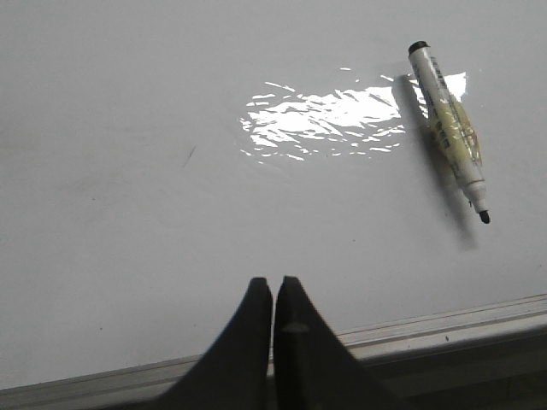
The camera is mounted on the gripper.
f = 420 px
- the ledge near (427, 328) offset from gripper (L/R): 87 millimeters right
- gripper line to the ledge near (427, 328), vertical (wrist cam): 84 millimeters down
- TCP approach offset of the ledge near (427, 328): 95 millimeters
